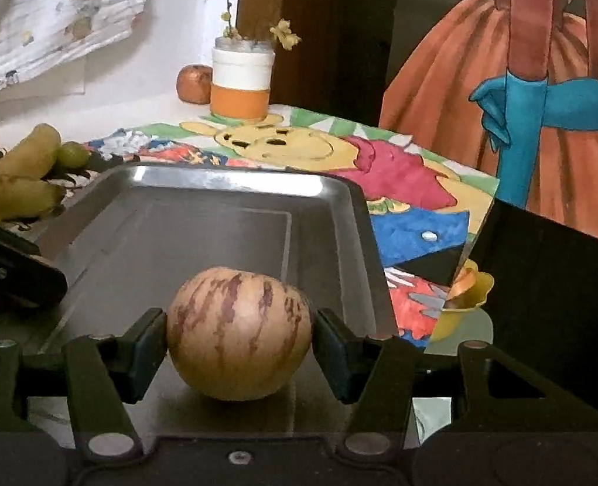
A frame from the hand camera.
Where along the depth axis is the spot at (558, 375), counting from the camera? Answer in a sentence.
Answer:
From the lens, the spot at (558, 375) is about 0.758 metres away.
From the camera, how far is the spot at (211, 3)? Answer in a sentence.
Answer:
The image puts the spot at (211, 3) at a depth of 0.618 metres.
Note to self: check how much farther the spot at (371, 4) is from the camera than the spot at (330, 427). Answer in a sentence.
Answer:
Relative to the camera, the spot at (371, 4) is deeper than the spot at (330, 427) by 0.548 metres.
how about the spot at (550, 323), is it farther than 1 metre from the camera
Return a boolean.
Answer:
False
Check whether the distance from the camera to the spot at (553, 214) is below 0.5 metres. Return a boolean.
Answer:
False
